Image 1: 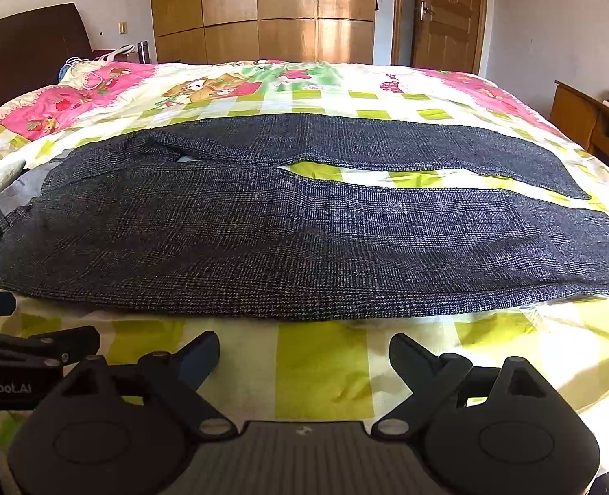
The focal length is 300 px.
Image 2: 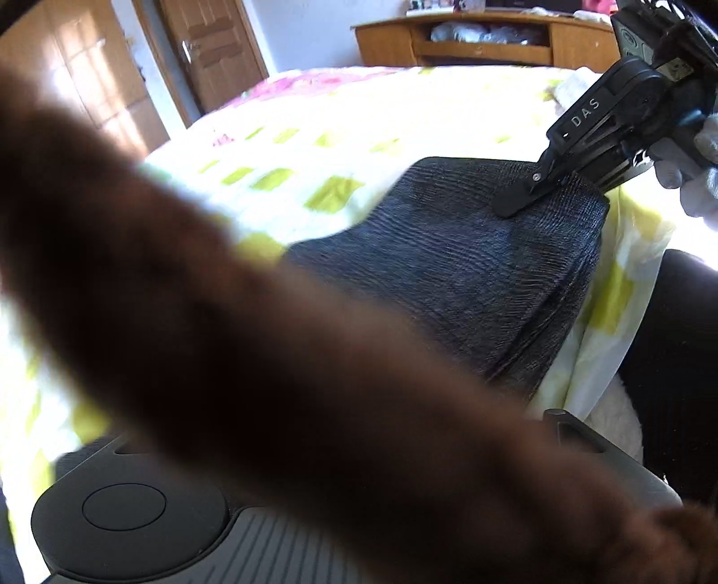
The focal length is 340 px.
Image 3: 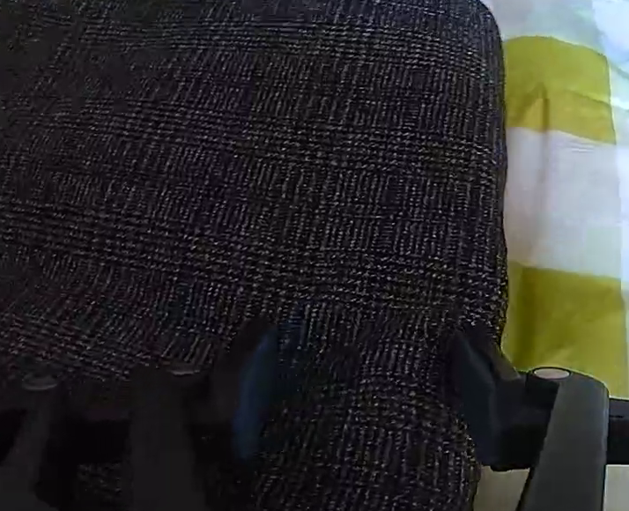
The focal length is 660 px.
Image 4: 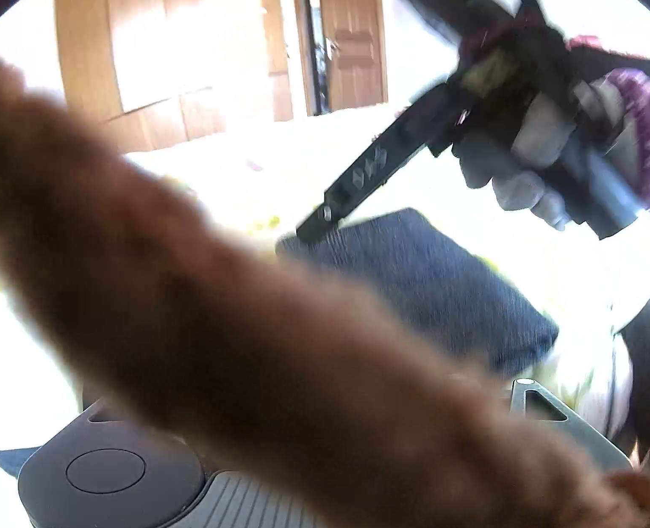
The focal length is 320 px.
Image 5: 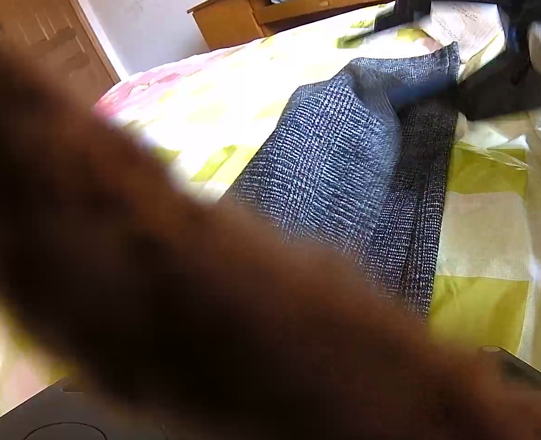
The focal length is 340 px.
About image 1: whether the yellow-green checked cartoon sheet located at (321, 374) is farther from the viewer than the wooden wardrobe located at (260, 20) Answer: no
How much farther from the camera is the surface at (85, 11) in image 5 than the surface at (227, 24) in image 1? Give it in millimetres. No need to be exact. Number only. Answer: 588
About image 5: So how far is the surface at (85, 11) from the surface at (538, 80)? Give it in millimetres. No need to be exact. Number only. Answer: 3347
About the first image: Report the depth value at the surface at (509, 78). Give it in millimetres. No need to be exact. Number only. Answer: 1919
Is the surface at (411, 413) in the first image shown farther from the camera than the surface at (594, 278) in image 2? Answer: no
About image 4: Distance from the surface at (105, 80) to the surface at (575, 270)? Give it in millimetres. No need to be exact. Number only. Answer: 2568
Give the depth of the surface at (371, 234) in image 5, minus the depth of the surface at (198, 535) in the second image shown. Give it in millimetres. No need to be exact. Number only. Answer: 113
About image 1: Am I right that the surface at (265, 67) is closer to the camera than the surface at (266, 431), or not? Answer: no
